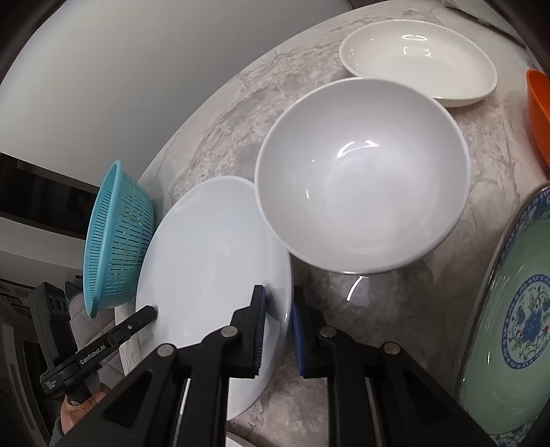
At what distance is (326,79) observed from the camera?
7.31 inches

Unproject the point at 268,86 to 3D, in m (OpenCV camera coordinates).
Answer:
(-0.011, -0.210, 0.237)

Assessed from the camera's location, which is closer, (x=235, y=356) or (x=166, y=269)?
(x=235, y=356)

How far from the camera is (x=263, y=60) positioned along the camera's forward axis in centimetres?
26.9

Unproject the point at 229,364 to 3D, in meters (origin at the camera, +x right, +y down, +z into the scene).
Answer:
(-0.017, 0.046, 0.066)

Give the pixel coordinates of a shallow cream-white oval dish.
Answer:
(419,58)

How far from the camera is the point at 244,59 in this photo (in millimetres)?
437

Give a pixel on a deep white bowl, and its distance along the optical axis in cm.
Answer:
(361,175), 12.4 cm

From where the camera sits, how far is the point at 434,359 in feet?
0.287

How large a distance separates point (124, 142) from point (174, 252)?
2.027 ft

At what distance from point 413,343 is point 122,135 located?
2.726 ft

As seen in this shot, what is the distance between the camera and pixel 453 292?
93 mm

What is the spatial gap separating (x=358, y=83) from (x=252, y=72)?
0.897 ft

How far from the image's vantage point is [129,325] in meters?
0.185

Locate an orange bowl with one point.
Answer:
(540,110)

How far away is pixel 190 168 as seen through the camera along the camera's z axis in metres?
0.286

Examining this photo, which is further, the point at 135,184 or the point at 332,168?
the point at 135,184

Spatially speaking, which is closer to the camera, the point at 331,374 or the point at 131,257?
the point at 331,374

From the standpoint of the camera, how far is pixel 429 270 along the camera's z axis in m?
0.107

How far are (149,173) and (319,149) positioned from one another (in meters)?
0.415
